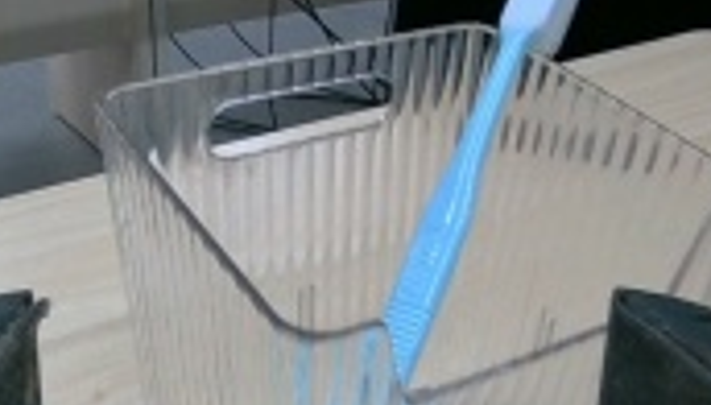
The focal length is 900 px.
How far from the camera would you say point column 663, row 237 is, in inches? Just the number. 8.1
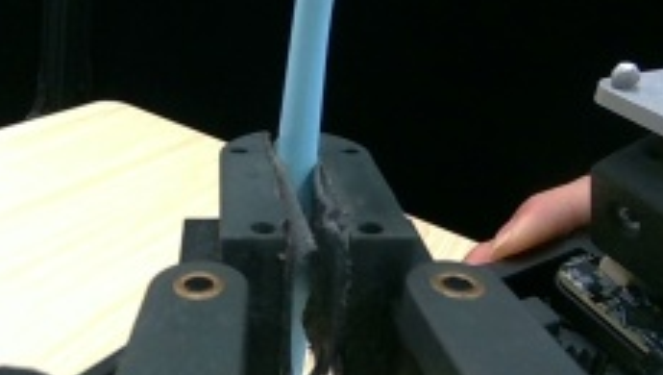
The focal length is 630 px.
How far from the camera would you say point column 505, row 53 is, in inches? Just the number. 42.1
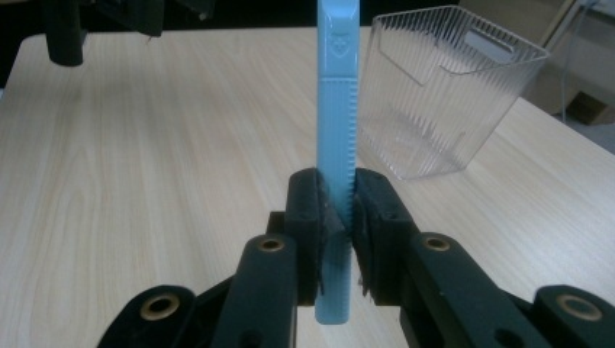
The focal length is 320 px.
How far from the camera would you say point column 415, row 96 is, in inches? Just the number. 9.4
